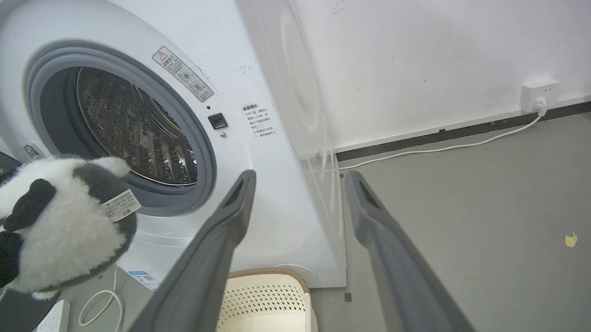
<question>Next, the distance between pixel (521, 271) and pixel (64, 33). Measure in centimeters. Round it. Answer in JSON.</question>
<answer>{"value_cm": 90}</answer>
<question>Guess how far pixel (521, 271) is from the lens. Measure in centimeters. Round it. Answer in JSON.</question>
<answer>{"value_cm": 45}</answer>
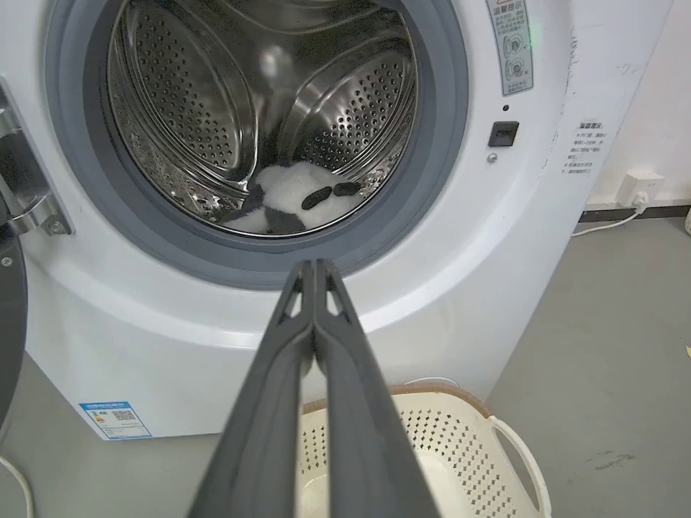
<question>Next, the distance between pixel (499, 147) and pixel (467, 363). Measure in centimeters. Round it. Answer in JSON.</question>
<answer>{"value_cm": 30}</answer>
<question>Guess how far pixel (297, 139) is from the lens. Measure in centimeters. Round it. Answer in JSON.</question>
<answer>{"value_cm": 67}</answer>
